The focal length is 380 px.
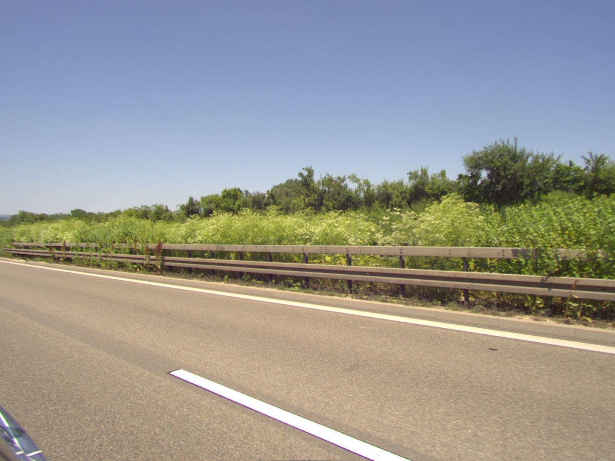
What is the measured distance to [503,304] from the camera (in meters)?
7.27

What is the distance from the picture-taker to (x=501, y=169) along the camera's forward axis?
29322 millimetres

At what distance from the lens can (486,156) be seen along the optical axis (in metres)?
29.2

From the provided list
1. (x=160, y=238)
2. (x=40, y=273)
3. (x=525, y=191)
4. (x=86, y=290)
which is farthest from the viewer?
(x=525, y=191)

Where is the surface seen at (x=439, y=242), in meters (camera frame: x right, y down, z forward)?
(2.87, 0.25, 8.34)

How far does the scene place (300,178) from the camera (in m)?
44.2

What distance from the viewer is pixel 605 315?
231 inches

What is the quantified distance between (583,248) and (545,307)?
3.61 feet

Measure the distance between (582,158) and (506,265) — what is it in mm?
25004

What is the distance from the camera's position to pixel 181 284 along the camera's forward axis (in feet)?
38.4

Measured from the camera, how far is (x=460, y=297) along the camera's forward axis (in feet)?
23.4

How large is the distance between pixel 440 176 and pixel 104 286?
30.6m

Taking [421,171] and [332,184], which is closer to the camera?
[421,171]

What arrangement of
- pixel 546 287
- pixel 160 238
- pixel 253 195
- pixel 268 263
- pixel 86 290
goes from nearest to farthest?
pixel 546 287 < pixel 268 263 < pixel 86 290 < pixel 160 238 < pixel 253 195

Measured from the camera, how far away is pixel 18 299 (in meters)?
9.51

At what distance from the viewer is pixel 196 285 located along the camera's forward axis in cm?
1112

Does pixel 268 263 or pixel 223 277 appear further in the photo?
pixel 223 277

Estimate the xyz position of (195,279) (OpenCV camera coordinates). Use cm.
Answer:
(-359, 152, 1227)

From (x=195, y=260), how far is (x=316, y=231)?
4241mm

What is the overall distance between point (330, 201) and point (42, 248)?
2575 cm

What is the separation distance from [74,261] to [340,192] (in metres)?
26.3

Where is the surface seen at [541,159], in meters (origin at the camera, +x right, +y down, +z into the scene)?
(16.58, -4.88, 27.16)

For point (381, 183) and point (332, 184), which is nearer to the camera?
point (381, 183)
